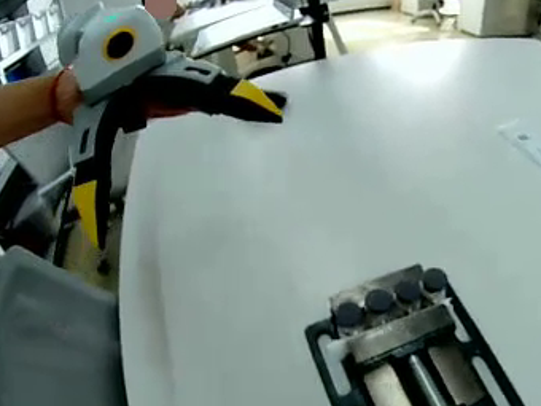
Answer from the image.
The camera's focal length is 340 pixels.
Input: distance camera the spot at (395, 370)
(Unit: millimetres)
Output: Approx. 203mm.
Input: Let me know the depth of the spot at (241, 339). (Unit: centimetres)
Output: Approx. 29.4cm.
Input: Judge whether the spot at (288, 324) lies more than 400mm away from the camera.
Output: No.
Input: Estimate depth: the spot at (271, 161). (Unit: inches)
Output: Approx. 19.0in.
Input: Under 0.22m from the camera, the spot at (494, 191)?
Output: No.
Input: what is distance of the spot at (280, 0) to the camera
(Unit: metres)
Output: Approx. 0.857m.
